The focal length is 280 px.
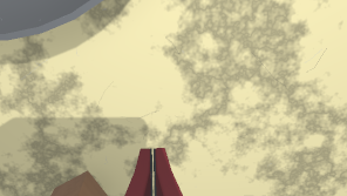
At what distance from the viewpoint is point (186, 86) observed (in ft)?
0.570

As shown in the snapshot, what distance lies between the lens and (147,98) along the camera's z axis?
175 millimetres

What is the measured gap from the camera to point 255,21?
6.37 inches

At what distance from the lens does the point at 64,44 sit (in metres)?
0.159

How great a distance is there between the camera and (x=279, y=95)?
0.180 metres

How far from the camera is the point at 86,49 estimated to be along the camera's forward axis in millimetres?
161

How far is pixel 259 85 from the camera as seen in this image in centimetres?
17.6
